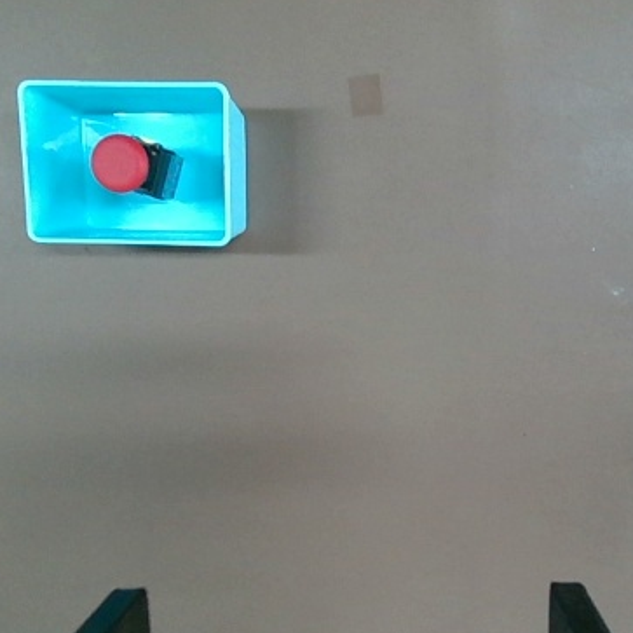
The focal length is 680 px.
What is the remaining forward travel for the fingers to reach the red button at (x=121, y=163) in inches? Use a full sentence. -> For the fingertips to be even with the red button at (x=121, y=163), the arm must advance 11.8 inches.
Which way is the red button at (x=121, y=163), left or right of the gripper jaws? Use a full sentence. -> The side of the gripper that the red button at (x=121, y=163) is on is the left.
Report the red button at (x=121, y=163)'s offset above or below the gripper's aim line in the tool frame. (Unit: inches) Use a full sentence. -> The vertical component of the red button at (x=121, y=163)'s offset from the gripper axis, in the wrist image, is 6.3 inches up.
